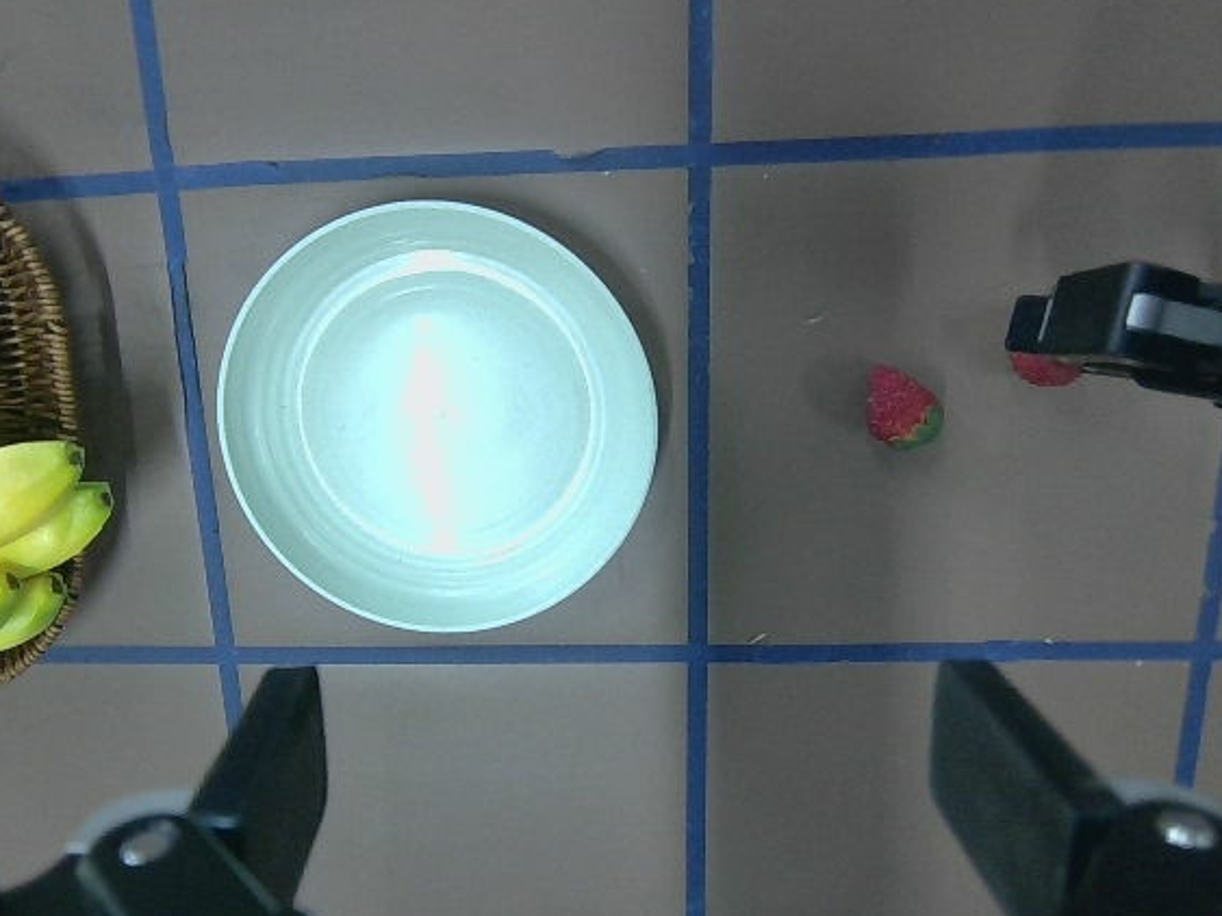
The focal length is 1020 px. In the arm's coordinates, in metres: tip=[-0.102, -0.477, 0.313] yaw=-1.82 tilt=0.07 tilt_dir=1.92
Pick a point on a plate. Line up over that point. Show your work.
Plate: at (437, 396)
Where the gripper would land: (631, 364)
Gap right in the image ~ -0.089 m
Gap up in the image ~ -0.016 m
Image right, in the arm's axes = (cos(yaw), sin(yaw)) = (cos(-1.82), sin(-1.82)) = (-0.247, -0.969)
Image up, in the arm's axes = (-sin(yaw), cos(yaw)) = (0.969, -0.247)
Move = gap right * image right + gap up * image up = -0.089 * (-0.247, -0.969) + (-0.016) * (0.969, -0.247) = (0.006, 0.090) m
Target = tip + move = (-0.102, -0.477) + (0.006, 0.090) = (-0.096, -0.387) m
Length of the move = sqrt(0.006**2 + 0.090**2) = 0.090 m
Already lined up (within 0.02 m)? 0.090 >= 0.02, so no
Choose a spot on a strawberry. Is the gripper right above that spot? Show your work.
Strawberry: at (906, 409)
Where the gripper would land: (631, 364)
Gap right in the image ~ 0.116 m
Gap up in the image ~ -0.019 m
Image right, in the arm's axes = (cos(yaw), sin(yaw)) = (cos(-1.82), sin(-1.82)) = (-0.247, -0.969)
Image up, in the arm's axes = (-sin(yaw), cos(yaw)) = (0.969, -0.247)
Move = gap right * image right + gap up * image up = 0.116 * (-0.247, -0.969) + (-0.019) * (0.969, -0.247) = (-0.047, -0.108) m
Target = tip + move = (-0.102, -0.477) + (-0.047, -0.108) = (-0.149, -0.585) m
Length of the move = sqrt((-0.047)**2 + (-0.108)**2) = 0.118 m
Lined up (within 0.02 m)? 0.118 >= 0.02, so no
